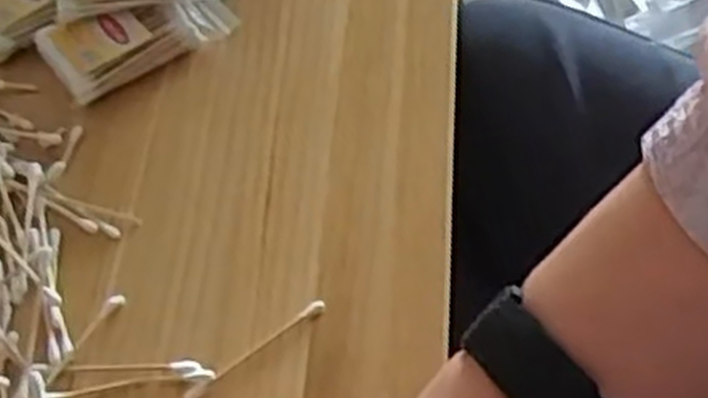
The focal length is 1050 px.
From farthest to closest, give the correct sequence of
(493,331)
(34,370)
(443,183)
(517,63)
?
(517,63) → (443,183) → (34,370) → (493,331)

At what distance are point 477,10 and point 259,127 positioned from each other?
0.152 metres

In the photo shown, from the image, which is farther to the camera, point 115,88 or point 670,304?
point 115,88

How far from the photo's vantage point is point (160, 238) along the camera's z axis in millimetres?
499

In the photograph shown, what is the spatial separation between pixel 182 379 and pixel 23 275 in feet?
0.294

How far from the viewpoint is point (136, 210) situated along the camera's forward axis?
505mm

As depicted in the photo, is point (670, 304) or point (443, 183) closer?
point (670, 304)

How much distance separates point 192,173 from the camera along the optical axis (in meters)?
0.522

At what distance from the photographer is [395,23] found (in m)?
0.577

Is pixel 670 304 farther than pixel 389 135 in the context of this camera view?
No

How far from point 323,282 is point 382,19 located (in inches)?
6.72

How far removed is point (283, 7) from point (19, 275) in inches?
8.02

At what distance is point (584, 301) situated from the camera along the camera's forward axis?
31.4cm

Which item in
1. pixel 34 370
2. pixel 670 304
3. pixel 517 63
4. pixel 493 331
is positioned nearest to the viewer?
pixel 670 304

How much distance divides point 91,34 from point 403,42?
166mm

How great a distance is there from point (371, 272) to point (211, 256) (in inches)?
2.98

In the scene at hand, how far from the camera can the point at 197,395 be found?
445mm

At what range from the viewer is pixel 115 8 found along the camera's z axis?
0.553 meters

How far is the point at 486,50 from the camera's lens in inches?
22.88

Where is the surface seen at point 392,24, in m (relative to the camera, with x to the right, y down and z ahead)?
(0.021, -0.096, 0.576)

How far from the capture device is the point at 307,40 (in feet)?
1.844

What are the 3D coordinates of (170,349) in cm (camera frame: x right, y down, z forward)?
(-7.9, 6.5, 45.7)

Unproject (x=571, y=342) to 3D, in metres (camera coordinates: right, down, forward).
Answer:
(0.065, 0.043, 0.316)
